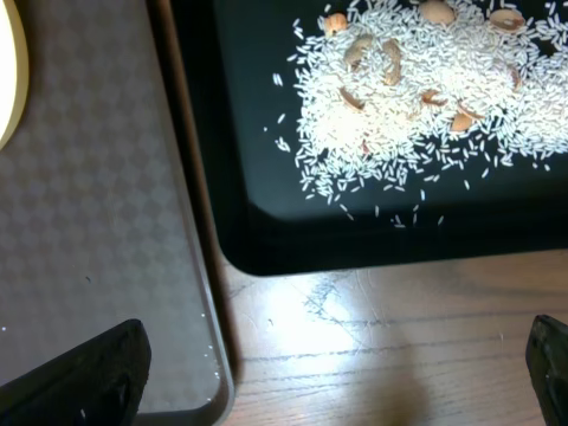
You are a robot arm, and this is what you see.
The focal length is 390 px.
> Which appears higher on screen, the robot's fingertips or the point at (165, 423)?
the robot's fingertips
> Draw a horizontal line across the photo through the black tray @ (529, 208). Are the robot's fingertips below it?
yes
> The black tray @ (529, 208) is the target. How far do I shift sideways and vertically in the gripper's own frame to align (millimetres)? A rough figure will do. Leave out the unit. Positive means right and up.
(+129, -31)
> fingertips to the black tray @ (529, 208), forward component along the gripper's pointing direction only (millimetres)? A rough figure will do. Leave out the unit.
156
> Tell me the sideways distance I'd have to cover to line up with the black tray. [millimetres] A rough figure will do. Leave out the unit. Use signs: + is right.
+129
